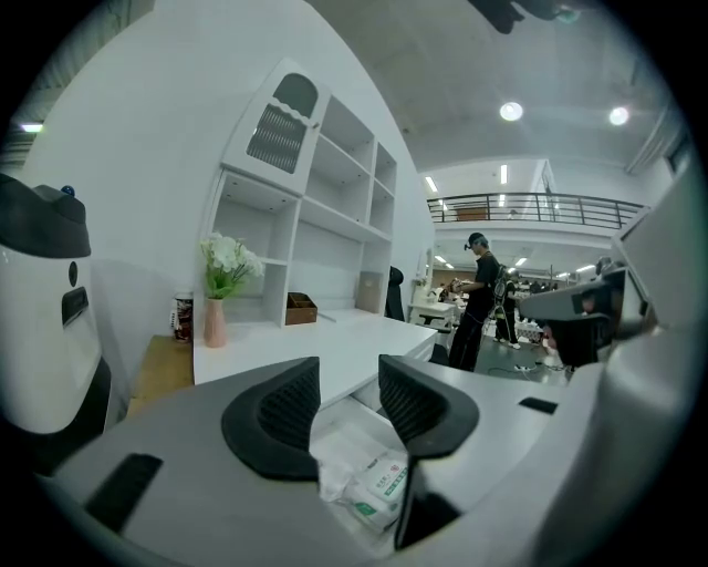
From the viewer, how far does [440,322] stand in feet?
4.805

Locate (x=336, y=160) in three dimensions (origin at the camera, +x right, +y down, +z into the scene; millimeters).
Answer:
(-76, -601, 723)

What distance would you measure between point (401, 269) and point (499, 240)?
3.698 metres

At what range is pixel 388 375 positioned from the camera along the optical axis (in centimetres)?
9.8

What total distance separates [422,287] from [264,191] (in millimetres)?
1999

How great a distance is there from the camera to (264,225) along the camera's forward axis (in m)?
0.673

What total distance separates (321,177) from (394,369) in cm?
102.1

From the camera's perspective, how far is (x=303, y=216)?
0.750 meters

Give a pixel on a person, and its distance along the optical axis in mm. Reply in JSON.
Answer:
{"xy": [481, 298], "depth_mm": 1526}

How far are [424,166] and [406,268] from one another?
3.607m

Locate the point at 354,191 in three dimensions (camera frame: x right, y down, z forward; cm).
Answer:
(1.4, -52.0, 89.8)

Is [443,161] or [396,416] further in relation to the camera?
[443,161]

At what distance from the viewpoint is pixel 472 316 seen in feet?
5.217

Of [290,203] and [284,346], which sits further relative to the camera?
[290,203]

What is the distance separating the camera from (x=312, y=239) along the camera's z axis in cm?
88.8

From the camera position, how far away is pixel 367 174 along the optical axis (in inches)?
32.51

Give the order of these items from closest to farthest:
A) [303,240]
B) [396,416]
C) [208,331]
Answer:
[396,416] < [208,331] < [303,240]

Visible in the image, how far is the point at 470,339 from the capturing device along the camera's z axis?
1600mm

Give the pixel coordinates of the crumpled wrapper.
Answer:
[335, 451]

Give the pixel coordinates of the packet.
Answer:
(383, 487)
